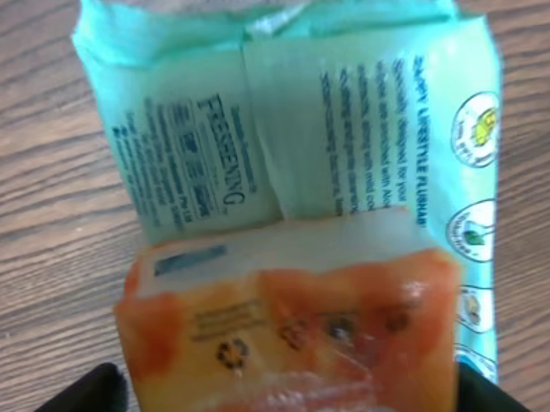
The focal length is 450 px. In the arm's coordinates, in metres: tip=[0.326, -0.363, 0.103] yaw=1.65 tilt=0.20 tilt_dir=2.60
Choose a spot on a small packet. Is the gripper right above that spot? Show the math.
Small packet: at (288, 332)
Where the gripper would land: (271, 388)
Error right in the picture ~ 0.001 m
Error up in the picture ~ 0.025 m
Picture right, in the arm's axes = (cos(yaw), sin(yaw)) = (cos(1.65), sin(1.65)) = (-0.079, 0.997)
Picture up, in the arm's axes = (-sin(yaw), cos(yaw)) = (-0.997, -0.079)
Move = error right * picture right + error up * picture up = 0.001 * (-0.079, 0.997) + 0.025 * (-0.997, -0.079) = (-0.025, -0.001) m
Goal = tip + move = (0.326, -0.363) + (-0.025, -0.001) = (0.301, -0.364) m
Length of the move = sqrt((-0.025)**2 + (-0.001)**2) = 0.025 m
Lined up (within 0.02 m)? 0.025 >= 0.02, so no
